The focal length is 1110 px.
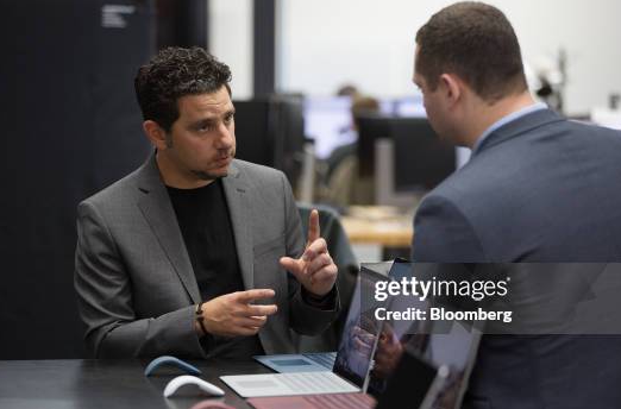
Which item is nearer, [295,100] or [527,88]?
[527,88]

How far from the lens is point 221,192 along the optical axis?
2724 mm

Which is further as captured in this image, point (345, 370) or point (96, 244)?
point (96, 244)

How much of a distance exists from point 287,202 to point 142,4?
1009mm

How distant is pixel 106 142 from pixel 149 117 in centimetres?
80

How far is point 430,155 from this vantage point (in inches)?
260

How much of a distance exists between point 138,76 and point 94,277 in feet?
1.67

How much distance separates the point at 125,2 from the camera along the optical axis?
341 centimetres

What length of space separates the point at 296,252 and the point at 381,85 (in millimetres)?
7408

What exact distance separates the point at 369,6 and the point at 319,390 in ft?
27.1

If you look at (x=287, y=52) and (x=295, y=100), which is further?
(x=287, y=52)

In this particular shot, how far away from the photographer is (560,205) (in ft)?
6.64

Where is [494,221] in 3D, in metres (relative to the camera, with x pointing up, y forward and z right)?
(-0.03, 2.00, 0.33)

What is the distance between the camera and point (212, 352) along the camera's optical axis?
2.52 m

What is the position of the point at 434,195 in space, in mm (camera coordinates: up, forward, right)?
(16, 2033, 227)

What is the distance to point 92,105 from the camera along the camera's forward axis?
11.3 feet

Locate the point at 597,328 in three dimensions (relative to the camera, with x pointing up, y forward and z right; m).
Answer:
(-0.22, 2.02, 0.52)

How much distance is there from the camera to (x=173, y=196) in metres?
2.66

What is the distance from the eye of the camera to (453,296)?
6.45ft

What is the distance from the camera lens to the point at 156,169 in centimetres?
266

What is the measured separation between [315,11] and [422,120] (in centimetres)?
348

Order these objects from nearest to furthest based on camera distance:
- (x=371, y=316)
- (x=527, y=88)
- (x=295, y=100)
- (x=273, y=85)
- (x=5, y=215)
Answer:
(x=371, y=316) → (x=527, y=88) → (x=5, y=215) → (x=295, y=100) → (x=273, y=85)

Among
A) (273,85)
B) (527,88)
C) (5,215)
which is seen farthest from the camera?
(273,85)
